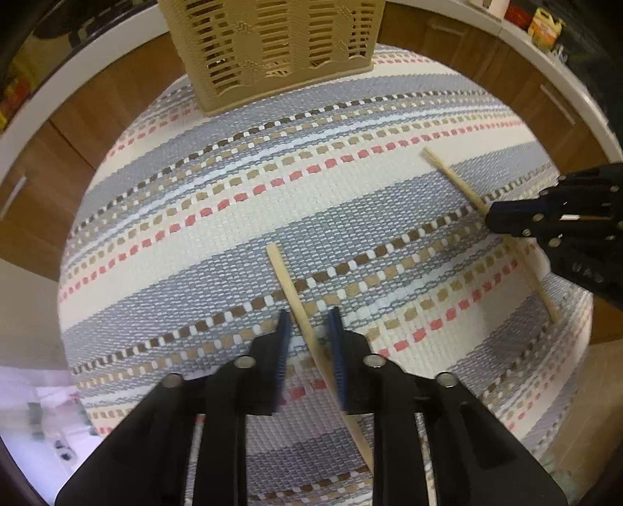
From the viewpoint of this shot, is the striped cloth at x=217, y=241 under 30 centimeters away?
A: Yes
B: No

A

Give the depth of the spot at x=339, y=239 relative to the camera.
A: 21 centimeters
B: 14 centimeters

B

From the camera, how far is the chopstick at x=312, y=334?
A: 13 centimeters
B: 21 centimeters
C: 8 centimeters

A

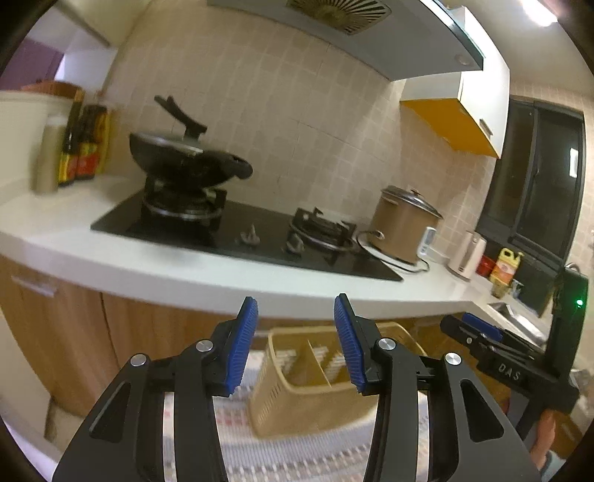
From the viewpoint of this shot, is the tan utensil basket at x=316, y=393 under 8 centimeters away?
A: Yes
B: No

B

Give the depth of the spot at x=172, y=171 relative to the camera.
A: 138 centimeters
B: 91 centimeters
C: 40 centimeters
D: 60 centimeters

C

From the camera, how far is the spot at x=415, y=197?
A: 140 centimeters
B: 498 centimeters
C: 264 centimeters
D: 74 centimeters

D

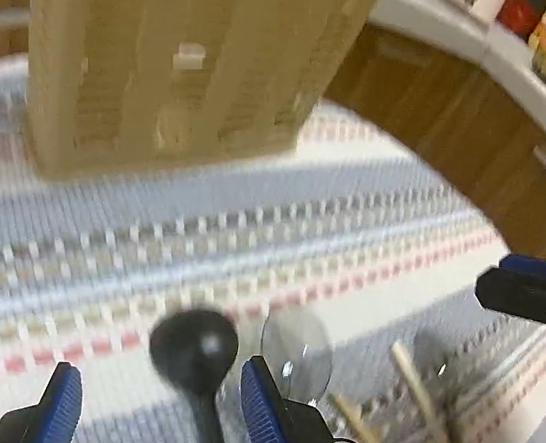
From the viewpoint of this shot, is the spot at x=429, y=91 under 170 centimeters away?
A: No
B: Yes

B

Give the depth of the black spoon at x=198, y=362 relative to the camera.
A: 35 centimeters
B: 17 centimeters

B

From the camera, how far is the spot at x=249, y=2?
A: 5 centimeters
B: 18 centimeters
C: 10 centimeters

B

